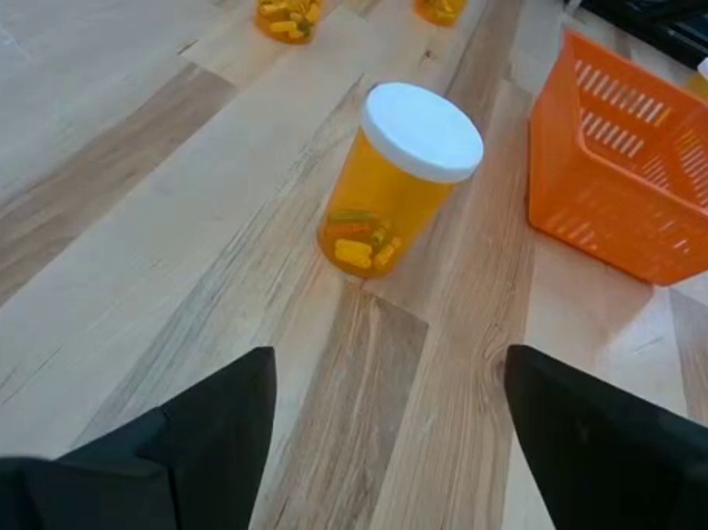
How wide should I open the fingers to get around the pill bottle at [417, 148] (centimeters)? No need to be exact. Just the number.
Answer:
4
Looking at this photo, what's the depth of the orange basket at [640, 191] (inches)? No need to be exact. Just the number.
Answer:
9
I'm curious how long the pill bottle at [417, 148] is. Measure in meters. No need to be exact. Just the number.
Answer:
0.08
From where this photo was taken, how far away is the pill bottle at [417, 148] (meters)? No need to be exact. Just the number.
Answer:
0.16
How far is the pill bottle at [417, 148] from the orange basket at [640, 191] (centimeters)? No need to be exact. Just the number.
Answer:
14
